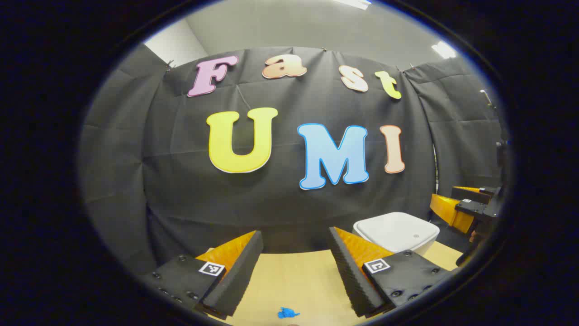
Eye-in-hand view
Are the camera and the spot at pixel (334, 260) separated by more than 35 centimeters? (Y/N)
Y

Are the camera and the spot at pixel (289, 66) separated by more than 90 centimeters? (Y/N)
N

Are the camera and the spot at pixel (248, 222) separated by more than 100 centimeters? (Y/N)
N

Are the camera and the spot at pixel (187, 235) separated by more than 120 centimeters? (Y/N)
N

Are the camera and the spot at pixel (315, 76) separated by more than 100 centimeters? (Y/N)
N

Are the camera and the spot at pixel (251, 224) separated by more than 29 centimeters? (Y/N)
Y

